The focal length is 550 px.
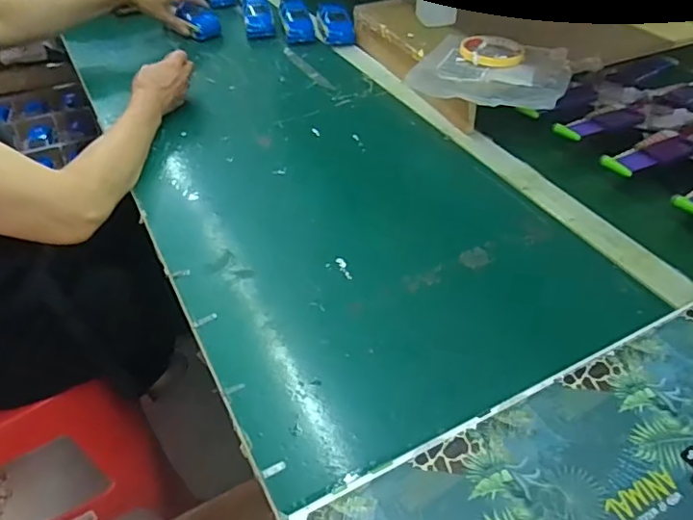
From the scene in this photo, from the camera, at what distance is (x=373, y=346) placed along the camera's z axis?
1.633 ft

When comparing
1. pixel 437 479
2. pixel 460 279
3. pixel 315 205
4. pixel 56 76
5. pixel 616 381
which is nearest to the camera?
pixel 437 479

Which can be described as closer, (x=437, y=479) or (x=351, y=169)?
(x=437, y=479)

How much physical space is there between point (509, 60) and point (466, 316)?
41.8 centimetres

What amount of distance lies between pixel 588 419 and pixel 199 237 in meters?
0.420

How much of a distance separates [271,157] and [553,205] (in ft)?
1.152

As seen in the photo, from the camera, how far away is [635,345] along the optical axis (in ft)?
1.598

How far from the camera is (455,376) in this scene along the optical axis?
46.9 centimetres

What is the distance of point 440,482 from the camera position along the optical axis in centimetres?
40.2

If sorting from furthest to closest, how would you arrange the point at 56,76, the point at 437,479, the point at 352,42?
1. the point at 56,76
2. the point at 352,42
3. the point at 437,479

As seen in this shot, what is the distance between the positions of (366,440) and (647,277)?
1.076 ft

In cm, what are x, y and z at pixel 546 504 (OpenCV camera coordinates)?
(14.1, 17.2, 38.9)

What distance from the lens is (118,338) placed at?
0.795 metres

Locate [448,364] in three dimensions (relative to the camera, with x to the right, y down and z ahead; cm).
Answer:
(8.8, 9.1, 47.9)

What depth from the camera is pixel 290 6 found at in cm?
100.4

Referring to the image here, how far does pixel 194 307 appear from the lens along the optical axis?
0.532 meters

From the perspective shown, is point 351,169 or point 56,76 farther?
point 56,76

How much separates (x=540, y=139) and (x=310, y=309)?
0.416 metres

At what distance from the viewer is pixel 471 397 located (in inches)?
17.83

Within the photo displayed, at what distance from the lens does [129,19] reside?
1.070m

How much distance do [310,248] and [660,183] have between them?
1.432 feet

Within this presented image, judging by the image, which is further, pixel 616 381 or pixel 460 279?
pixel 460 279

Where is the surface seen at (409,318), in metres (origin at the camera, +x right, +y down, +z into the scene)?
(0.059, 0.055, 0.517)
